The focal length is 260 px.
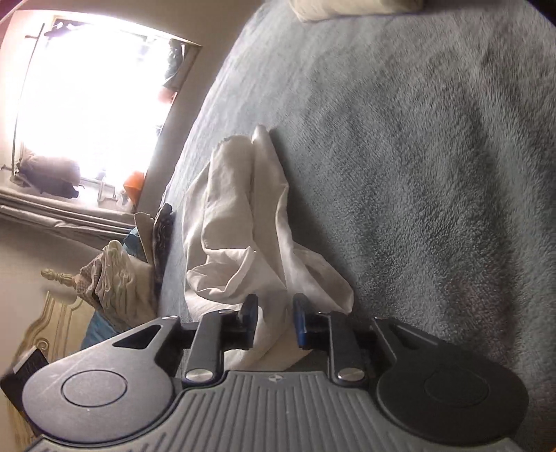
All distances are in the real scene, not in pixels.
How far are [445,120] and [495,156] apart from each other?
3.6cm

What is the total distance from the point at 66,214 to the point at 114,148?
87.5 cm

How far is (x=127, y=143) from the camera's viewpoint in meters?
2.043

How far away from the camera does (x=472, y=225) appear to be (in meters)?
0.090

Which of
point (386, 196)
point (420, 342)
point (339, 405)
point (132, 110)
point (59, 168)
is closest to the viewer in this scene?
point (339, 405)

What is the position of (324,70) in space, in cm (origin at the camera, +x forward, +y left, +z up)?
(21.4, -4.3, 16.6)

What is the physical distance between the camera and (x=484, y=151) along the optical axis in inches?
3.41

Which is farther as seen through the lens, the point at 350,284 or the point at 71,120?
the point at 71,120

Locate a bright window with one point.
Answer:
[87, 104]

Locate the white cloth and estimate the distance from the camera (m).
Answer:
(236, 216), 0.207 m

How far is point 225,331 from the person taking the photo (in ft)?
0.283

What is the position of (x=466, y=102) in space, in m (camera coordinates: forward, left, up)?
(0.094, -0.095, 0.071)

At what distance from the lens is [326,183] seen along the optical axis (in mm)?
179

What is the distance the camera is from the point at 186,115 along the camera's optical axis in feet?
4.955

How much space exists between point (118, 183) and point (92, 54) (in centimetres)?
127.5

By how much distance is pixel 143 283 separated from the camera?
0.702 metres

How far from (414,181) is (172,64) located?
6.457 ft

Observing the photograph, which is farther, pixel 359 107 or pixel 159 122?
pixel 159 122

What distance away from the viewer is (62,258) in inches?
58.57
